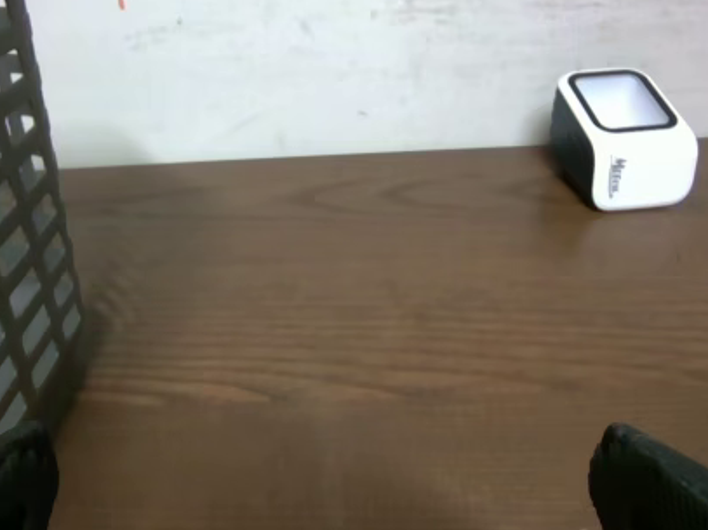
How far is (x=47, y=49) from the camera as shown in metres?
0.529

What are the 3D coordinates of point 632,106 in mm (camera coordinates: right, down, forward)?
(233, -133, 485)

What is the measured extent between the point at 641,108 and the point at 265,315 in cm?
35.7

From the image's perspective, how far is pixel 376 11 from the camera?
1.761ft

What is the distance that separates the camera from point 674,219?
48.4cm

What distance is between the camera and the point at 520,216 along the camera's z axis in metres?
0.489

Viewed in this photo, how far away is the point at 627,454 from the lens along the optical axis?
86 mm

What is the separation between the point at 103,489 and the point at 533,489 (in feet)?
0.674

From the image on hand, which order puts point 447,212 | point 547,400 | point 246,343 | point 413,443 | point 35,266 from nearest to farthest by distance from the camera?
point 35,266 < point 413,443 < point 547,400 < point 246,343 < point 447,212

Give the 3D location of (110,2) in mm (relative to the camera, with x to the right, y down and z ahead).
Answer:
(-230, -247, 512)

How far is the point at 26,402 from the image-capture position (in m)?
0.255

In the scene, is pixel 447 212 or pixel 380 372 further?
pixel 447 212

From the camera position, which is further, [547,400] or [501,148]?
[501,148]

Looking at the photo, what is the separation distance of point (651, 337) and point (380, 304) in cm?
17.0

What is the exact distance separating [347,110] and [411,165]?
9.0cm

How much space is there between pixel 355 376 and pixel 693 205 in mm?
357

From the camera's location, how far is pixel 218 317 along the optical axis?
0.377 m

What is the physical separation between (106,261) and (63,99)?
0.753ft

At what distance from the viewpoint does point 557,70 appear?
22.94 inches

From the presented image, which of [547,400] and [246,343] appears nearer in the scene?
[547,400]

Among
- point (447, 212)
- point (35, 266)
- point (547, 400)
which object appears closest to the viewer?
point (35, 266)

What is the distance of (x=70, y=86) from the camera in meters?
0.550

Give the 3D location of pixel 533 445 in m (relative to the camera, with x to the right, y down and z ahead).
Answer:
(0.090, 0.092, 0.293)
